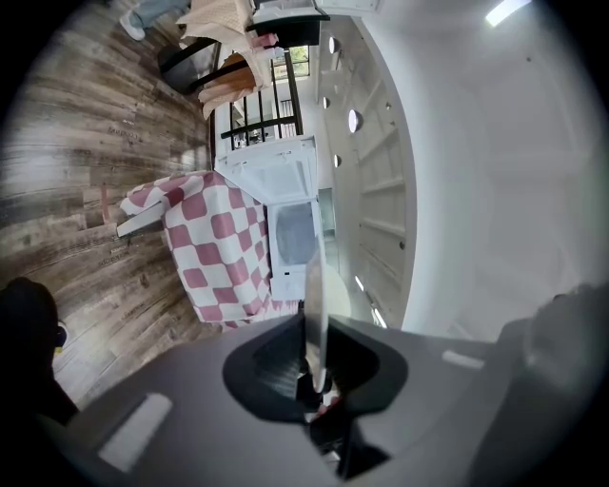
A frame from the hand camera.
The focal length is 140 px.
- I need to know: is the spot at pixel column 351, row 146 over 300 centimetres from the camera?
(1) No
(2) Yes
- 2
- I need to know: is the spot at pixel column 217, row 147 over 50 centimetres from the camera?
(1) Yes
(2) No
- 1
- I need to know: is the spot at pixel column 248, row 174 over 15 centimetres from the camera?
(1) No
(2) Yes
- 2
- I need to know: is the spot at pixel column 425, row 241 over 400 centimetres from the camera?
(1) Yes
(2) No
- 2
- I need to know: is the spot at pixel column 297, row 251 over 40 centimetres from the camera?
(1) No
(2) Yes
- 2
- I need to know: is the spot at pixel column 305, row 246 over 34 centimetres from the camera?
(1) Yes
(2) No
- 1
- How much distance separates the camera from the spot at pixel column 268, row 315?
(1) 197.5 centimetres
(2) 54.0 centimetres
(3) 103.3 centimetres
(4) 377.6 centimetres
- 2
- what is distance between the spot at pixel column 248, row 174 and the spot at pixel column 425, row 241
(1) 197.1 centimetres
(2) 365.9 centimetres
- 1
